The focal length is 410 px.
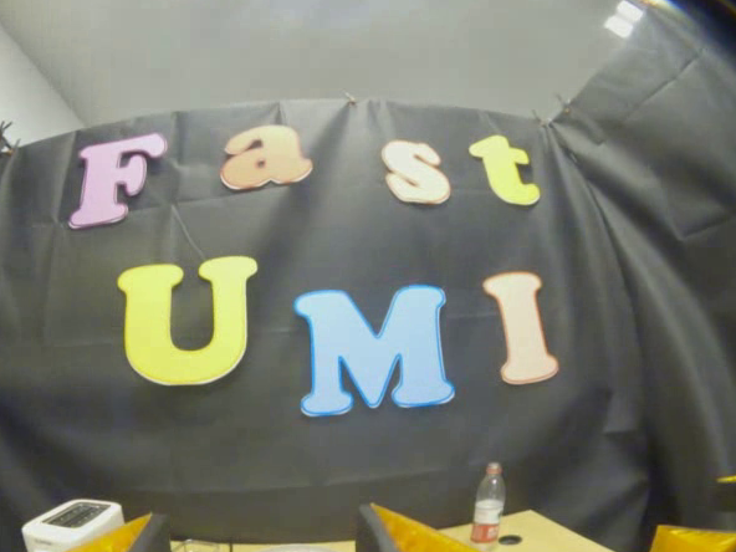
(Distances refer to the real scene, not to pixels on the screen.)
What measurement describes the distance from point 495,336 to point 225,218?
2.587 ft

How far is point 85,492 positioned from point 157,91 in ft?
9.823

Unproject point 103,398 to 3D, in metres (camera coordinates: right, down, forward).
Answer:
(-0.606, 0.313, 0.730)

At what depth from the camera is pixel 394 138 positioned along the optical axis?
1.233 metres

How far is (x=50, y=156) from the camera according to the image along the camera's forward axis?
1.004 m

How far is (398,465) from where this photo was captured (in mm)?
829

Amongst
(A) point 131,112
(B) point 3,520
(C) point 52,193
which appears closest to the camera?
(B) point 3,520

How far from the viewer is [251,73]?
2.523 meters

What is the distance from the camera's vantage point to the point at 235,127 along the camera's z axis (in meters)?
1.161

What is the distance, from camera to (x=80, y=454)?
0.662 m

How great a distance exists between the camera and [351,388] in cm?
89.1

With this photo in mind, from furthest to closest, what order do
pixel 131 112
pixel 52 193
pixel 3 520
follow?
1. pixel 131 112
2. pixel 52 193
3. pixel 3 520

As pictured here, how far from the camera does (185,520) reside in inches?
26.51

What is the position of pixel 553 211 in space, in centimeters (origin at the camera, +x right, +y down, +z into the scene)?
(63.5, -26.2, 122.5)

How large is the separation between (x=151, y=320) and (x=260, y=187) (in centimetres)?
51.1

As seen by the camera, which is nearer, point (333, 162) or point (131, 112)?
point (333, 162)

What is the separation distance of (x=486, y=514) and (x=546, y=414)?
38.0 centimetres

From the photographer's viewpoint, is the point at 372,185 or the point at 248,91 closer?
the point at 372,185

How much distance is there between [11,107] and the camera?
143.8 centimetres

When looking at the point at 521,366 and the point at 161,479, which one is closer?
the point at 161,479

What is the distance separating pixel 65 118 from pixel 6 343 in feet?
7.991

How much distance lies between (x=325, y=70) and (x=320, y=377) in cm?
262.7

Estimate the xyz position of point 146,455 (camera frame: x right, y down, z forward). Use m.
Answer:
(-0.490, 0.461, 0.710)
